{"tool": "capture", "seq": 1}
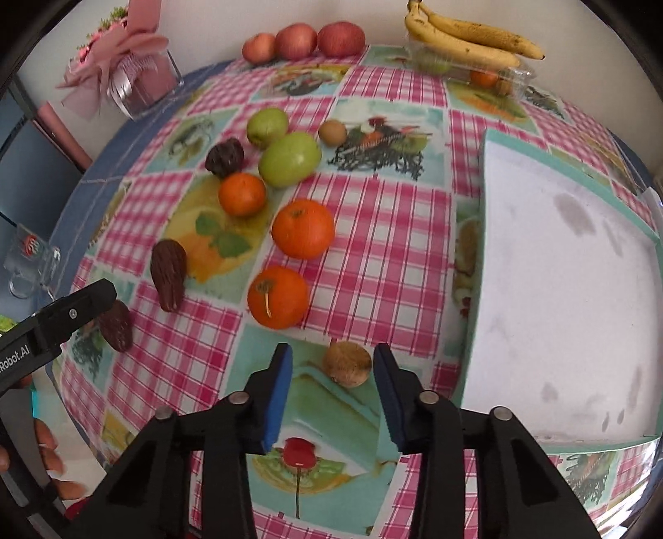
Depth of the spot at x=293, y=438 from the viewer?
About 0.128 m

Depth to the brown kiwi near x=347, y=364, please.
About 0.123 m

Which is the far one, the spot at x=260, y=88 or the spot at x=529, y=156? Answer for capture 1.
The spot at x=260, y=88

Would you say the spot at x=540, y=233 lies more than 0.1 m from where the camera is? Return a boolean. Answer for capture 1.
True

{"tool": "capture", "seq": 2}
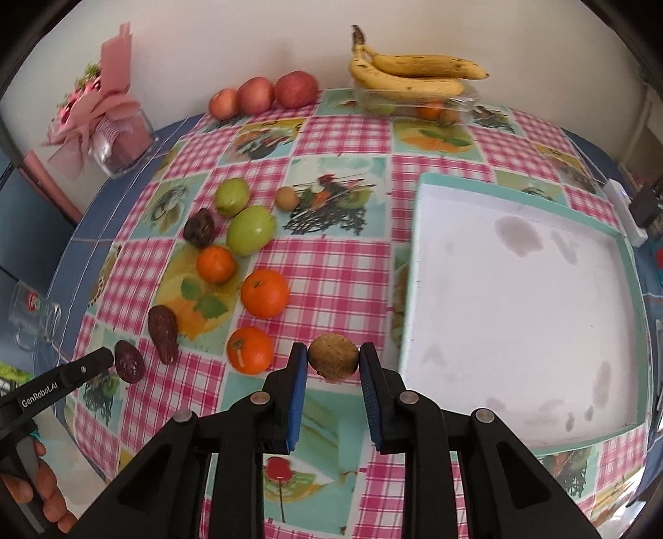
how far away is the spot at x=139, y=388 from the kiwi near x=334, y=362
About 0.223 m

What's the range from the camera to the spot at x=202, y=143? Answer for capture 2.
About 0.363 m

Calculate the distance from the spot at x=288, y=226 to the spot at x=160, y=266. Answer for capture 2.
About 0.165 m

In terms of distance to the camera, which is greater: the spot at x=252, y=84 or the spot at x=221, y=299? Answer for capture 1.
The spot at x=252, y=84

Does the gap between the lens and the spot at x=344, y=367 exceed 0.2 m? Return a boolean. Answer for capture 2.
False

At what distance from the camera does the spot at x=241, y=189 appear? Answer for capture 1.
About 0.166 m

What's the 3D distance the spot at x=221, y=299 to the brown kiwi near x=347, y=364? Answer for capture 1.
About 0.099 m

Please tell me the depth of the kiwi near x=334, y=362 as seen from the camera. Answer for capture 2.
About 0.113 m

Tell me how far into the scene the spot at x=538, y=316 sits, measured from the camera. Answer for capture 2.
About 0.164 m

